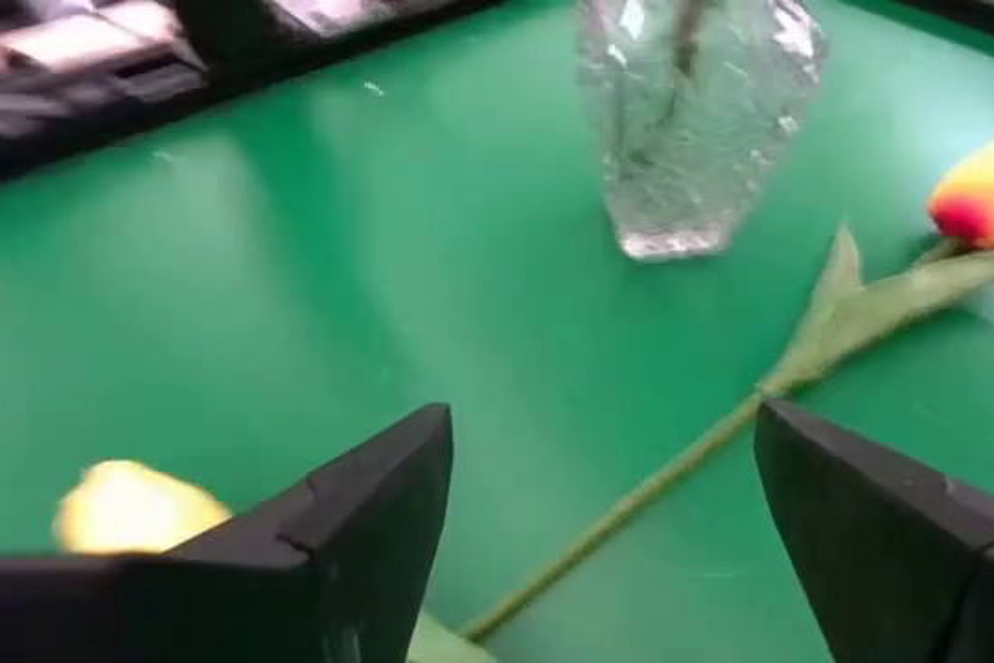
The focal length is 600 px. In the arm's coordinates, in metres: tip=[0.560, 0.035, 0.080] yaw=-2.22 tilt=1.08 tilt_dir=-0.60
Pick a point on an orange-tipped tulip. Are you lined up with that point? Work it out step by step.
Orange-tipped tulip: at (993, 190)
Going straight down, the gripper lands at: (615, 577)
Offset right in the picture ≈ 0.146 m
Offset up in the picture ≈ 0.123 m
Picture right, in the arm's axes = (cos(yaw), sin(yaw)) = (cos(-2.22), sin(-2.22)) = (-0.605, -0.797)
Picture up, in the arm's axes = (-sin(yaw), cos(yaw)) = (0.797, -0.605)
Move = offset right * picture right + offset up * picture up = 0.146 * (-0.605, -0.797) + 0.123 * (0.797, -0.605) = (0.010, -0.191) m
Target = tip + move = (0.560, 0.035) + (0.010, -0.191) = (0.570, -0.156) m
Distance to move = sqrt(0.010^2 + (-0.191)^2) = 0.191 m
Lined up (within 0.02 m)? 0.191 >= 0.02, so no
